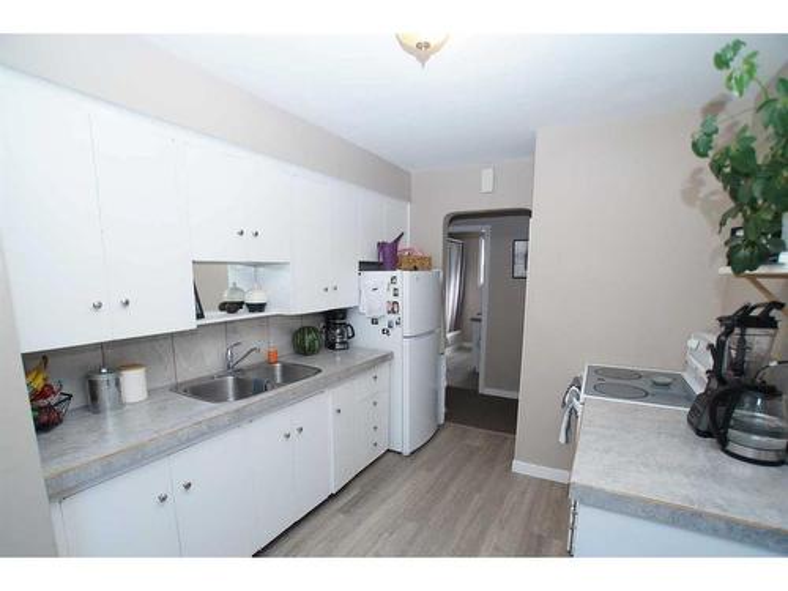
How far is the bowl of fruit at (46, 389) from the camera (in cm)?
129.5
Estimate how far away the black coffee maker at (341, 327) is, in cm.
281.1
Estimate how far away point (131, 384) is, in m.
1.596
